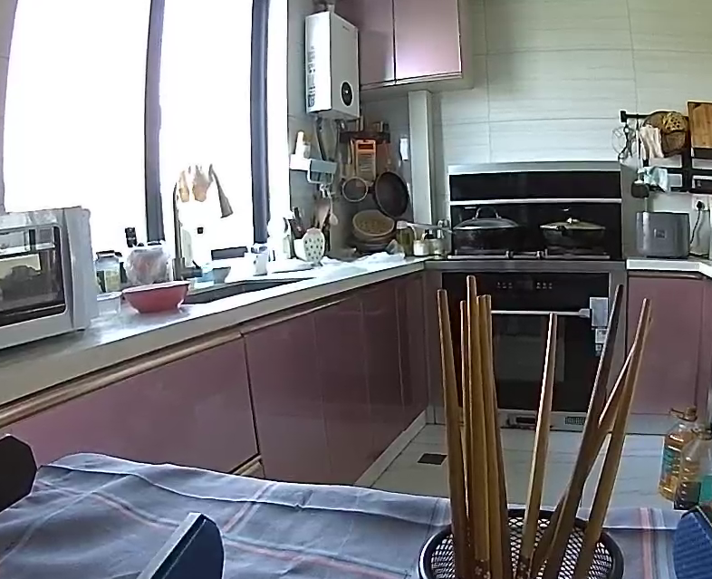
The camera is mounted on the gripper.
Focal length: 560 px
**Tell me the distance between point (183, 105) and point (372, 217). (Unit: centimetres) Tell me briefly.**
The Euclidean distance from point (183, 105) to point (372, 217) measures 122.9 centimetres.

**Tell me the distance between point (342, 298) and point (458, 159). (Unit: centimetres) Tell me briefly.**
The Euclidean distance from point (342, 298) to point (458, 159) measures 149.1 centimetres.

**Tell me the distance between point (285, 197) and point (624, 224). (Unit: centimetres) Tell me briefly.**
The Euclidean distance from point (285, 197) to point (624, 224) measures 163.3 centimetres.

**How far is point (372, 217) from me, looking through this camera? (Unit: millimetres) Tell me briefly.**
Point (372, 217) appears at a camera distance of 2947 millimetres.

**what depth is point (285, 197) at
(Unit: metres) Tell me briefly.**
The estimated depth of point (285, 197) from the camera is 2.523 metres.

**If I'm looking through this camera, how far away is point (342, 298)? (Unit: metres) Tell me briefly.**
From the lens, point (342, 298) is about 1.794 metres away.

